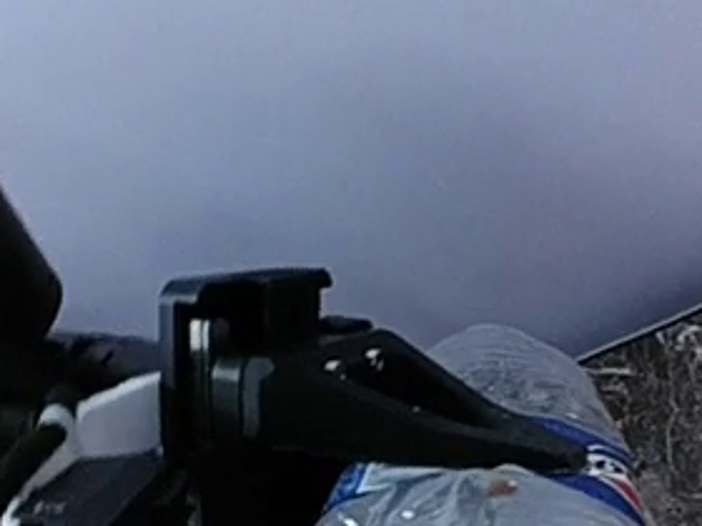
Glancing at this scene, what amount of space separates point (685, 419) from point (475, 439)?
0.37 meters

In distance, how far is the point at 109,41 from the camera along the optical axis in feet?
1.58

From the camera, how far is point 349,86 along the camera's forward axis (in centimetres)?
51.0

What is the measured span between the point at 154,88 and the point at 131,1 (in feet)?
0.18

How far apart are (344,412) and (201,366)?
39mm

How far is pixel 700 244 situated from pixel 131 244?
1.292 feet

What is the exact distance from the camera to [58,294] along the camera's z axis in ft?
0.84

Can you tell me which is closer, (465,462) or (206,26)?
(465,462)

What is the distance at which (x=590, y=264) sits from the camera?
0.59 metres

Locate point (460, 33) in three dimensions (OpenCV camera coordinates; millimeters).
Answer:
(62, -136, 495)

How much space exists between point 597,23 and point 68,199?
345 mm

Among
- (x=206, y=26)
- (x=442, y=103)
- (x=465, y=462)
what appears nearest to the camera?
(x=465, y=462)

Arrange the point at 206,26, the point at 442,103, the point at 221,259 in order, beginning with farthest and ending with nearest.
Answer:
the point at 221,259
the point at 442,103
the point at 206,26

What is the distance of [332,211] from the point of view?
55.3 cm

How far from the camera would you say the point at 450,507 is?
0.15 metres

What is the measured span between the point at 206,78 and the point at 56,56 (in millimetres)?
92

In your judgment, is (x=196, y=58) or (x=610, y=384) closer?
(x=196, y=58)

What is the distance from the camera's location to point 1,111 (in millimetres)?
497

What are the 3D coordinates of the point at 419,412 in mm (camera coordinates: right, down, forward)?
(15, 32, 183)

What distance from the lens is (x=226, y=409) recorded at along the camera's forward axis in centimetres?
19.6

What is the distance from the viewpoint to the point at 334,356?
0.659ft

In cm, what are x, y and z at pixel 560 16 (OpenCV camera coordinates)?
(12.2, -15.0, 49.2)
